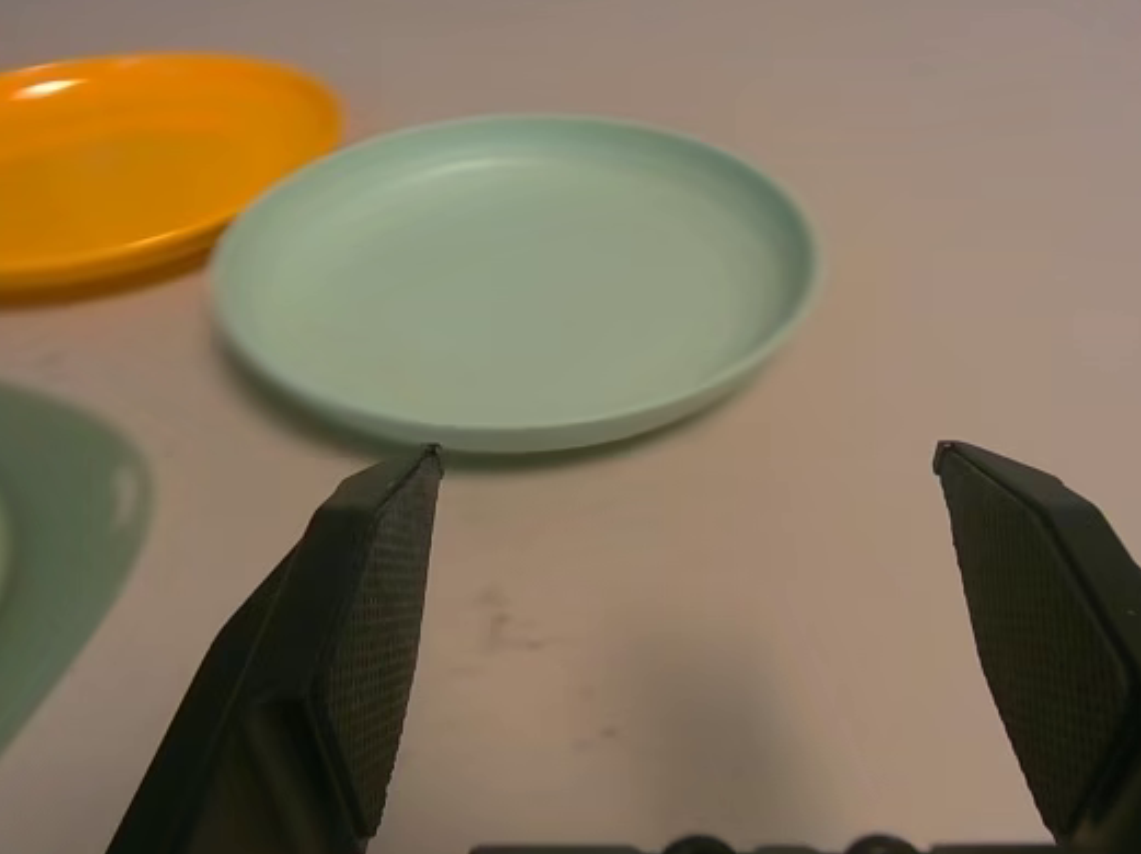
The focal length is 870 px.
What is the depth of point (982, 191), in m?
0.345
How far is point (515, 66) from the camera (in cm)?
42.5
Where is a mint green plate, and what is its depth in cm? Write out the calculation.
Position in the image: (502, 281)
Opposite edges: (213, 284), (815, 284)
Size in the image = 815 - 213 = 602 px
Physical size ≈ 18.1 cm
Distance = focal length · physical size / size in the image = 870 · 18.1 / 602 = 26.2 cm
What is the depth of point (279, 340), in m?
0.260
